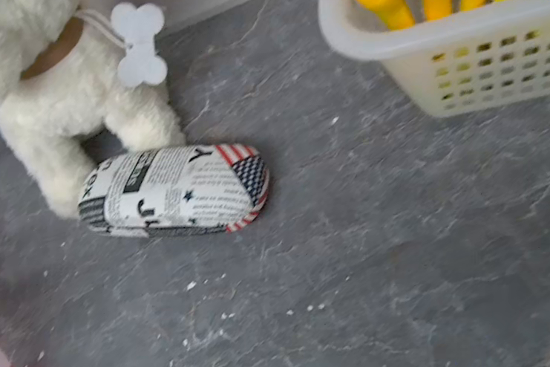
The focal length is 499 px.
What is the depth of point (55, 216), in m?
0.448
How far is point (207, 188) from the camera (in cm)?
33.2
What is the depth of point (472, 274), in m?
0.273
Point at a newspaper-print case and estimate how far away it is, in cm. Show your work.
Position in the image: (174, 191)
Endpoints: (172, 146), (176, 234)
Span in the image = sqrt((176 - 172)**2 + (234 - 146)**2) = 88 px
True span ~ 6.2 cm
Distance from the camera = focal length * true span / span in the image = 499 * 6.2 / 88 = 35.2 cm
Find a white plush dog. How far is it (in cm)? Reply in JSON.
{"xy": [8, 5], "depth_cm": 28.4}
